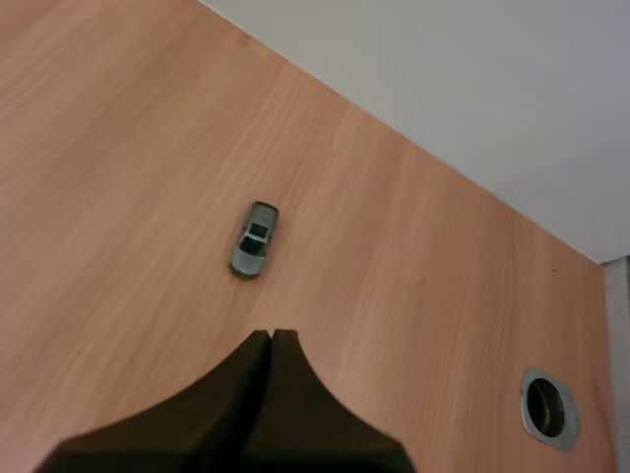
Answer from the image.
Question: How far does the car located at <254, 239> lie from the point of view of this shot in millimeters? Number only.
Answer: 302

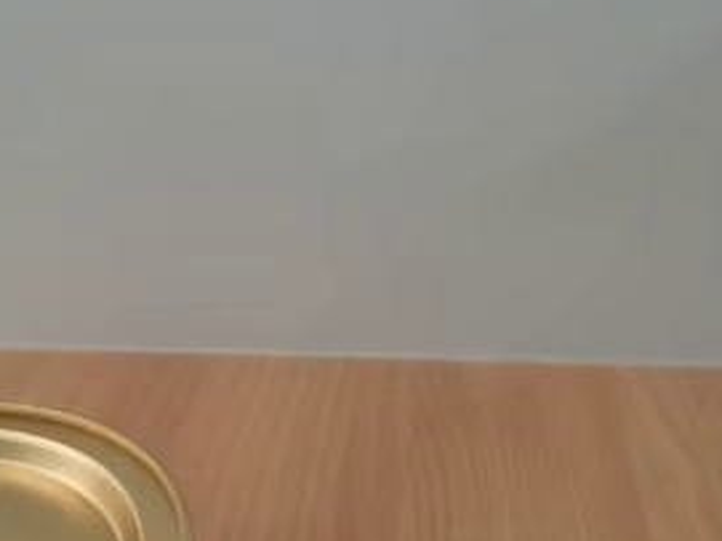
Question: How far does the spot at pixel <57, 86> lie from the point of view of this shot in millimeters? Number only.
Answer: 462

